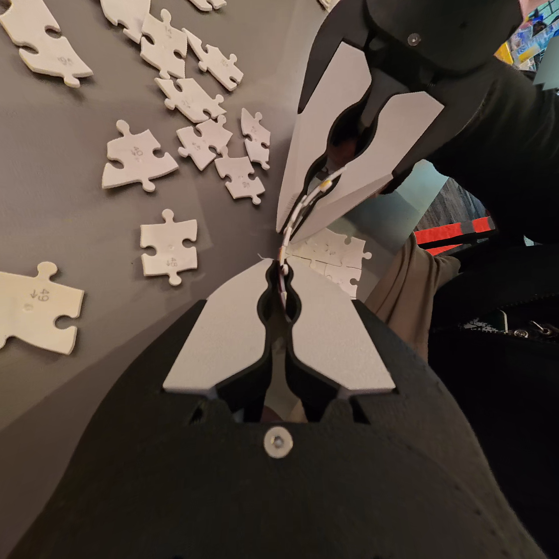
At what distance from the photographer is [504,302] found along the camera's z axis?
9.44 inches

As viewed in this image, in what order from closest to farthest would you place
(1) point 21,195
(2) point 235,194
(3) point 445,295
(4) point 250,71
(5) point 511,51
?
1. (1) point 21,195
2. (2) point 235,194
3. (4) point 250,71
4. (3) point 445,295
5. (5) point 511,51

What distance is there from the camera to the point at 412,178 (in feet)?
1.11

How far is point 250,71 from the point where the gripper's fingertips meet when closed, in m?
0.16

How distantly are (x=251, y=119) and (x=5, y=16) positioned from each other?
12.1 centimetres

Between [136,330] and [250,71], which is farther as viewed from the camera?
[250,71]

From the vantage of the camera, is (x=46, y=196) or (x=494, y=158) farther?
(x=494, y=158)

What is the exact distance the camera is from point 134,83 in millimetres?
130

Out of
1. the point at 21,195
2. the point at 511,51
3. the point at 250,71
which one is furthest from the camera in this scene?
the point at 511,51

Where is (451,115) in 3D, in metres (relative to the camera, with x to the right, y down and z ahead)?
(0.088, -0.084, 0.119)

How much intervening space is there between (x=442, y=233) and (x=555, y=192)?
1.38 metres

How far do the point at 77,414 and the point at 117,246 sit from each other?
2.81 inches

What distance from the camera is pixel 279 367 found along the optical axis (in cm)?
15.1

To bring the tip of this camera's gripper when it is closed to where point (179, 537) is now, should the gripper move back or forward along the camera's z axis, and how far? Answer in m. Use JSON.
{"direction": "back", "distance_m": 0.105}

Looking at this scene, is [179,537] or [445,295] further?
[445,295]

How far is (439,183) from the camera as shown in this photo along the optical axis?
0.40 metres

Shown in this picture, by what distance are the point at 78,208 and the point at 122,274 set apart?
3.4 cm

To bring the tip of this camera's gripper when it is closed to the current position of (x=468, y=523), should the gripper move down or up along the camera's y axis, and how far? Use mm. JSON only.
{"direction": "down", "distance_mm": 51}

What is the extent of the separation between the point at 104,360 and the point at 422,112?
19.2cm

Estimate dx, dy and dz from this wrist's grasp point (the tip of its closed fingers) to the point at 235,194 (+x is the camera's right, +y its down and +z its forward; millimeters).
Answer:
(-29, -45, 10)

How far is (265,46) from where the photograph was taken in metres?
0.20

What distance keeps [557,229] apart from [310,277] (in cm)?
36.0

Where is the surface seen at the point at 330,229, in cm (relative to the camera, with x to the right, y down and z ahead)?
(4.4, -4.4, 20.6)

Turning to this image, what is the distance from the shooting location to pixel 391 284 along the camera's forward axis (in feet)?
1.05

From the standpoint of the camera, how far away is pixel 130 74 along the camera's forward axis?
13.0 centimetres

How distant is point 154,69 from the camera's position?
0.14m

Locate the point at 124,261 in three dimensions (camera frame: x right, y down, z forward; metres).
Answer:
(-0.074, -0.008, 0.112)
